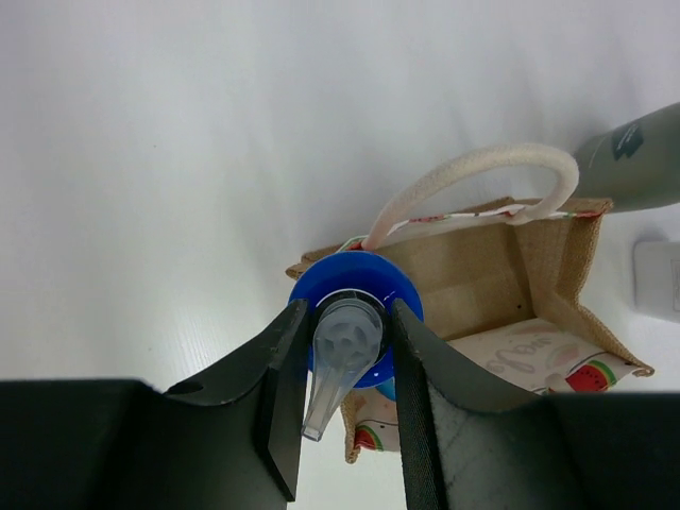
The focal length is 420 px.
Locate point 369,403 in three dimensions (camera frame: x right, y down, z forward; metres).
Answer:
(0.018, 0.109, 0.307)

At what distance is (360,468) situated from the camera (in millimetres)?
425

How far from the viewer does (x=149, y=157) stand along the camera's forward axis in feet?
1.36

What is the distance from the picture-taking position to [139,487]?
4.0cm

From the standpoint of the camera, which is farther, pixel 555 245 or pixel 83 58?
pixel 83 58

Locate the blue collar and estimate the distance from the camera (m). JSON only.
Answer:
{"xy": [356, 274], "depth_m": 0.156}

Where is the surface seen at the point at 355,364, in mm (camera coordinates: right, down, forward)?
(3, 35, 135)

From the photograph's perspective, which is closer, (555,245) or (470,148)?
(555,245)

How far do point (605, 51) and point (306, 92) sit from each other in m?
0.30

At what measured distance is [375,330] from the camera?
0.14 m

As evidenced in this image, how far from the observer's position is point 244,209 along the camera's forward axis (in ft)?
1.36

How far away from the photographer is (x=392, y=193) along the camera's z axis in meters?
0.41

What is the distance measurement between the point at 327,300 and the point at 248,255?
0.28 m

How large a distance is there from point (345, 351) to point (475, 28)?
399mm

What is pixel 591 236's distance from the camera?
0.886 feet

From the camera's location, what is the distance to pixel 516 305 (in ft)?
1.37

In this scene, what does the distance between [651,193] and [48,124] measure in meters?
0.55

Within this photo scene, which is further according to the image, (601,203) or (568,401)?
(601,203)
